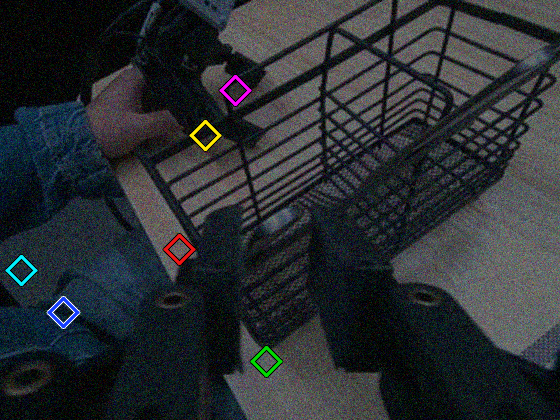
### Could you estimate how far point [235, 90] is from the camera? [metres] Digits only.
0.424

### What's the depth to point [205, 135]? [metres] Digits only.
0.194

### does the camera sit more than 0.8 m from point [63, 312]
No.

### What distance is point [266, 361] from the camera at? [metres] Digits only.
0.246

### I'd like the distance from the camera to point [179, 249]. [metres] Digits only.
0.308

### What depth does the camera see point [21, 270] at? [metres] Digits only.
1.089

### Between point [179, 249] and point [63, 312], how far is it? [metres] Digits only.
0.163

